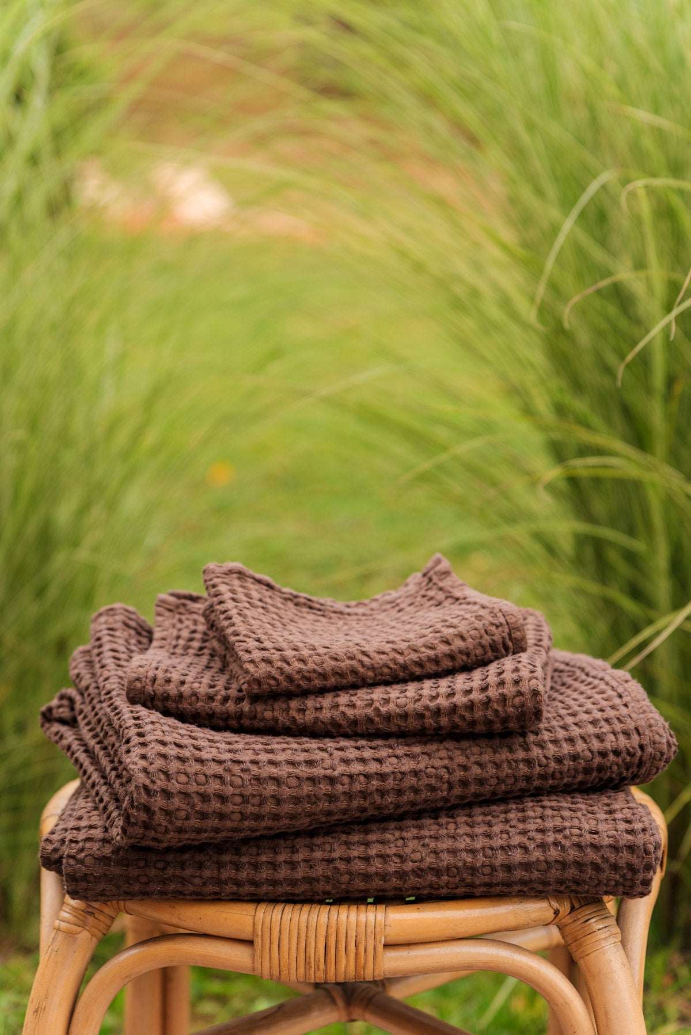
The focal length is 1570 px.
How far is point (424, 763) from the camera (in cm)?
92.5
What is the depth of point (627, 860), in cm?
92.3
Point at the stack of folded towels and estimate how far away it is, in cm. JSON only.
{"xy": [347, 752], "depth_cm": 92.1}
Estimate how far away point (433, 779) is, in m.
0.924
